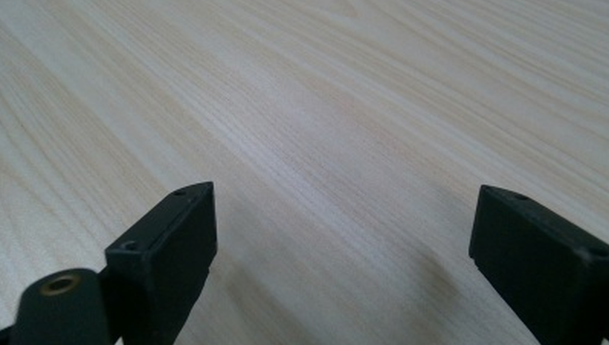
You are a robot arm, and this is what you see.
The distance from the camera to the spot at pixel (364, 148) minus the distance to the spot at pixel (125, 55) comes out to -1.0 in.
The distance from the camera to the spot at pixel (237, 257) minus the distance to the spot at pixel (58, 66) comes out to -1.7 in.
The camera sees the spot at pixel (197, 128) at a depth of 5.4 in.
